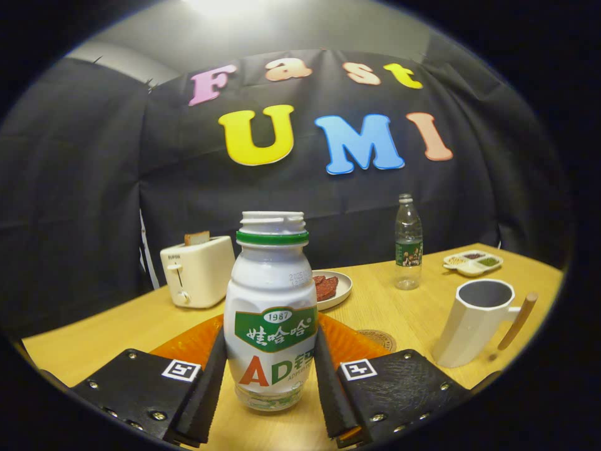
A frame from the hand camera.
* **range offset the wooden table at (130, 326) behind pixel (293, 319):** 16.7 centimeters
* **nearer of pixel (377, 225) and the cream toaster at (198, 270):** The cream toaster at (198, 270)
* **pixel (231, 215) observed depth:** 80.5 centimeters
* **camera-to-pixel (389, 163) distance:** 78.0 centimeters
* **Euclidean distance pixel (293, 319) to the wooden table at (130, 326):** 42.0 centimeters
